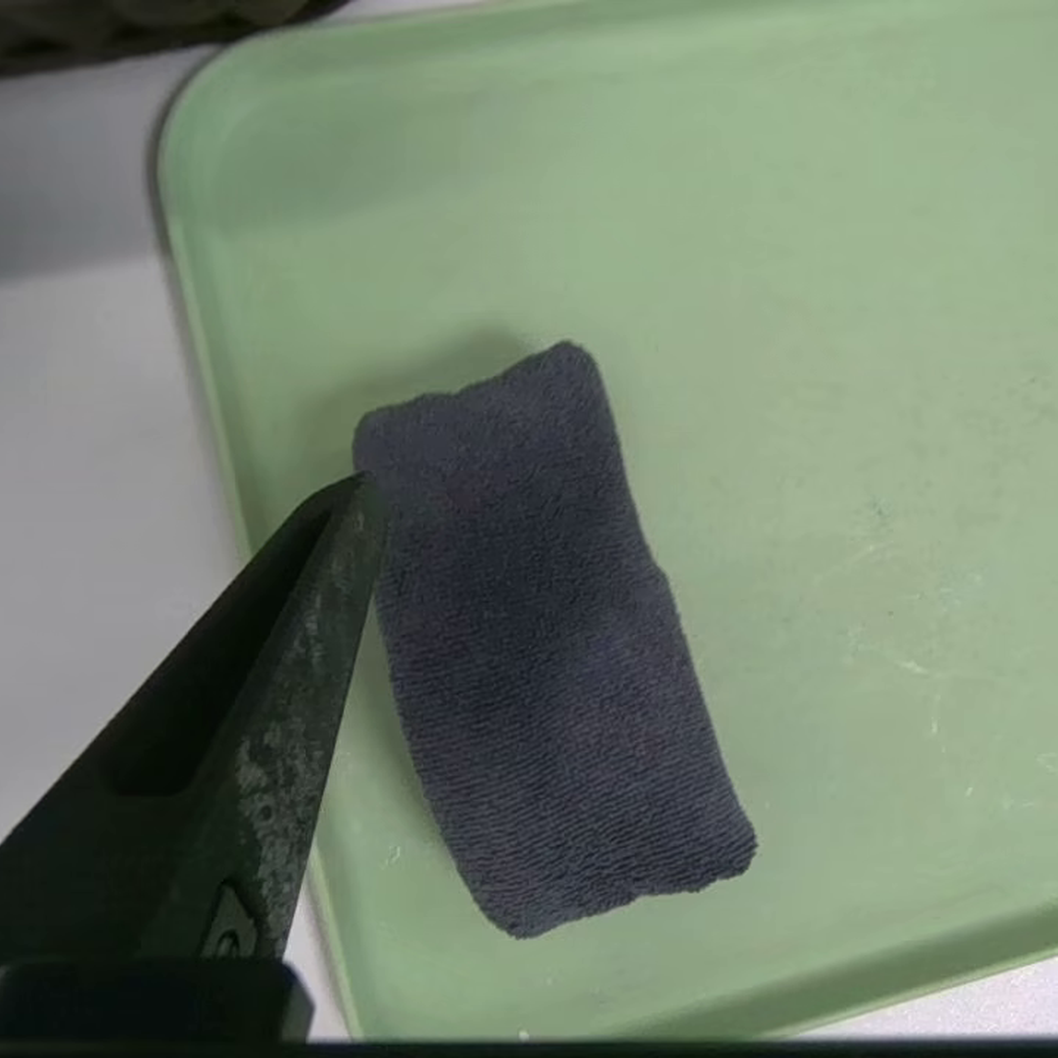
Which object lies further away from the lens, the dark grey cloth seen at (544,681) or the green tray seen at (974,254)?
The green tray is the farther one.
